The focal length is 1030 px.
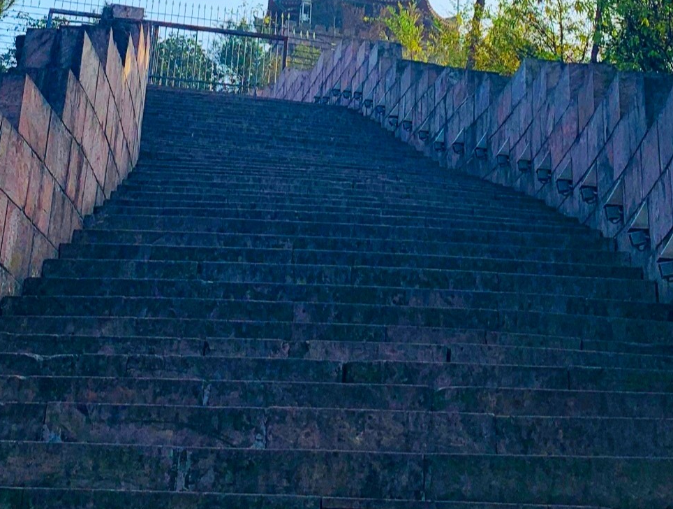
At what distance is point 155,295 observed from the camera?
7424 millimetres

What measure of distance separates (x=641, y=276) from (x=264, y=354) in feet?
11.2

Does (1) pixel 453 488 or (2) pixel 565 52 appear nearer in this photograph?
(1) pixel 453 488

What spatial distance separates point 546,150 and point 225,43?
59.5 ft

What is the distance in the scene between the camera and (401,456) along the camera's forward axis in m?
4.54

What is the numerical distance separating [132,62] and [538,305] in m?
7.65

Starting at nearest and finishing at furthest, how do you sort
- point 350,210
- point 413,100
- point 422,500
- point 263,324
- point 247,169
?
1. point 422,500
2. point 263,324
3. point 350,210
4. point 247,169
5. point 413,100

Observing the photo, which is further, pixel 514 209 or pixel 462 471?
pixel 514 209

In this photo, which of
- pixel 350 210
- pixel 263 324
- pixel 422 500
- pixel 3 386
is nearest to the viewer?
pixel 422 500

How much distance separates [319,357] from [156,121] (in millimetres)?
10149

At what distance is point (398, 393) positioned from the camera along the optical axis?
17.7 ft

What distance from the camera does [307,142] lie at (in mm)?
14862

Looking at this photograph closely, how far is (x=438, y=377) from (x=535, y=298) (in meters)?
1.73

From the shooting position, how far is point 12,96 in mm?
7993

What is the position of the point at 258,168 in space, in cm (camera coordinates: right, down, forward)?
(-92, -100, 1213)

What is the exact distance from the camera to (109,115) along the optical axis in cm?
1110

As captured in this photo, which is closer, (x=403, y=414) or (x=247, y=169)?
(x=403, y=414)

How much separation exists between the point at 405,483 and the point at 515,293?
3.06 m

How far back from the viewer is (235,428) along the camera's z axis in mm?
5017

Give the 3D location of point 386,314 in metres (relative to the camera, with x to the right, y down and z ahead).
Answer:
(0.33, 0.40, 6.88)

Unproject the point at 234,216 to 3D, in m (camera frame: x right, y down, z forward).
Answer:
(-0.94, -0.34, 9.41)

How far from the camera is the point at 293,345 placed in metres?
6.22

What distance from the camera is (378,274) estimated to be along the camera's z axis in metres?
7.71
